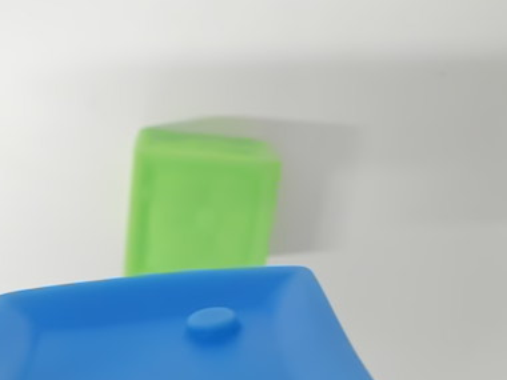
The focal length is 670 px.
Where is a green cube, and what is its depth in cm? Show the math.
Location: (203, 195)
Edge pixels: (131, 200), (274, 212)
Span in the image = sqrt((274 - 131)**2 + (212 - 200)**2) = 144 px
Physical span ~ 5.3 cm
Distance from the camera = focal length * physical span / span in the image = 670 * 5.3 / 144 = 24.7 cm
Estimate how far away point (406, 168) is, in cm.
29.4
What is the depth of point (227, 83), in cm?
28.4
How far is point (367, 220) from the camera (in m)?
0.301
